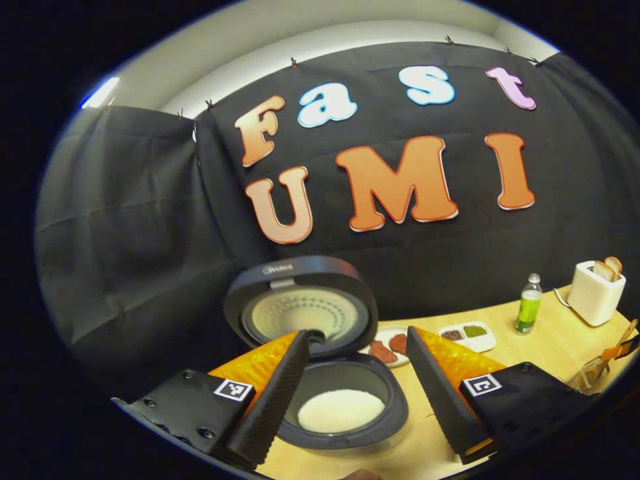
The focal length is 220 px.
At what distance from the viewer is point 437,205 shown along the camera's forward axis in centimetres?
57.3

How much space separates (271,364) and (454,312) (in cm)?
77.6

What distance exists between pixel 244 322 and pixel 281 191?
0.631 meters

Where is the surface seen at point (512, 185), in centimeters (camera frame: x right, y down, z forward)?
(60.4, -20.5, 45.1)

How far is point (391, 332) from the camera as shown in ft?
2.034

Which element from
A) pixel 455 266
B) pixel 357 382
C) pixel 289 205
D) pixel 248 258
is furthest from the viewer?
pixel 248 258

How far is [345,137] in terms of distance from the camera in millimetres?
667

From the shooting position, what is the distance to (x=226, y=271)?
0.948 metres

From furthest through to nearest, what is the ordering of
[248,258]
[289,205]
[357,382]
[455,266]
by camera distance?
[248,258] → [289,205] → [455,266] → [357,382]

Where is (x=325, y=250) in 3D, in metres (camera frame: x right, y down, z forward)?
(0.020, 0.043, 0.778)

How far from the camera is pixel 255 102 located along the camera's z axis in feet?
2.619

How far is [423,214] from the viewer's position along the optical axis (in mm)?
597

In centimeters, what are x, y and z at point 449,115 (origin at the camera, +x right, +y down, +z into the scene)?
(40.3, -47.3, 49.0)

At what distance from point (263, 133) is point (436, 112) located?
2.300ft

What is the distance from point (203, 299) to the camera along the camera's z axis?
77.7 cm

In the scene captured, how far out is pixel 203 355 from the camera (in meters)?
0.667

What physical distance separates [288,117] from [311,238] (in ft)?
1.925

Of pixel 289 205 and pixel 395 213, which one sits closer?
pixel 395 213

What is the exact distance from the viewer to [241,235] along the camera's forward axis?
982mm

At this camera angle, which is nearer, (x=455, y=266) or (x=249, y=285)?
(x=249, y=285)

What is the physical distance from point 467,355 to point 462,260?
2.087 feet

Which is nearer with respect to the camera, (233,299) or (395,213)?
(233,299)

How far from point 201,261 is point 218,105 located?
96.5cm
